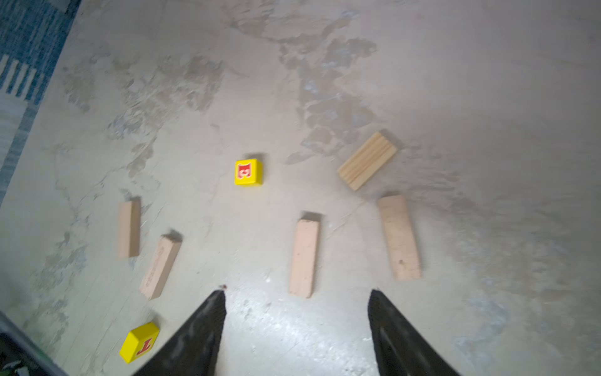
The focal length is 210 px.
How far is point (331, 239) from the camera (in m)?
0.238
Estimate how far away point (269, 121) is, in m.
0.283
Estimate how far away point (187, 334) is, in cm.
6.9
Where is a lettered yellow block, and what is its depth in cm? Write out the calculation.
Location: (141, 338)
Endpoints: (132, 330), (146, 353)
Span in the image = sqrt((146 - 132)^2 + (353 - 330)^2) = 27 px
Actual span: about 3.5 cm
Depth = focal length * actual span / span in the image = 210 * 3.5 / 27 = 27.2 cm
